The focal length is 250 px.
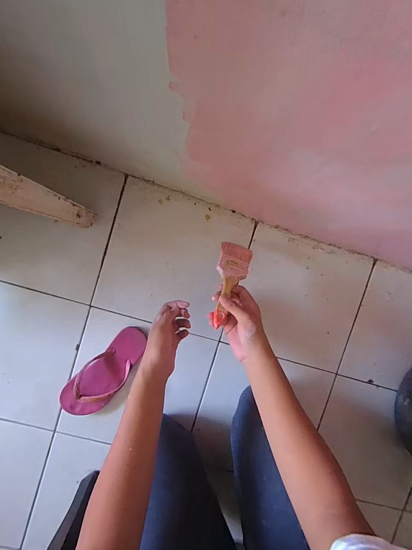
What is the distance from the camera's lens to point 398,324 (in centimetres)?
63.6

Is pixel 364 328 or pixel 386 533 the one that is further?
pixel 386 533

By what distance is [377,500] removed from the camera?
0.721 metres

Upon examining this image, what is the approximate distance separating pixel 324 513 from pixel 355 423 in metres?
0.589

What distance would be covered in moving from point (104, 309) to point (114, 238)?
0.526 feet

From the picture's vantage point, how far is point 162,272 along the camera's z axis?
0.569 m

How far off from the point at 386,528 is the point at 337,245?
79.4 cm

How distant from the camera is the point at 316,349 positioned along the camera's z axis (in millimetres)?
604

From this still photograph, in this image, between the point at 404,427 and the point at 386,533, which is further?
the point at 386,533

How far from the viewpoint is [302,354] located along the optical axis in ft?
1.967

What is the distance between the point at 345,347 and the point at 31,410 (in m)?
0.757

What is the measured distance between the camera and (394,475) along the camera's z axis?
70.2cm

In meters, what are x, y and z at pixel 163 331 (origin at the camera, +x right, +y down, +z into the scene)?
(-0.071, 0.095, 0.425)

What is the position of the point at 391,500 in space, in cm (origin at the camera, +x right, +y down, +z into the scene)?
(51.4, 62.3, 69.7)

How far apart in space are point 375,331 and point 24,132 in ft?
3.021

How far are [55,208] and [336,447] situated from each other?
1016mm

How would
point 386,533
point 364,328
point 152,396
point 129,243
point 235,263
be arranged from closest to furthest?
point 152,396
point 235,263
point 129,243
point 364,328
point 386,533

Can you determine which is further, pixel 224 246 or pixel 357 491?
pixel 357 491

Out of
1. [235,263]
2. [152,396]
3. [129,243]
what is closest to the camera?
[152,396]

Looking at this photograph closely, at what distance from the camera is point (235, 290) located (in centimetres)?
47.5

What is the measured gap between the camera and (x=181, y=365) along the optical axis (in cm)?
57.2

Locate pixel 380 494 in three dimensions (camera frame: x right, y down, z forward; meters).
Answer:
(0.496, 0.624, 0.719)

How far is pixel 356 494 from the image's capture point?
75.6 cm
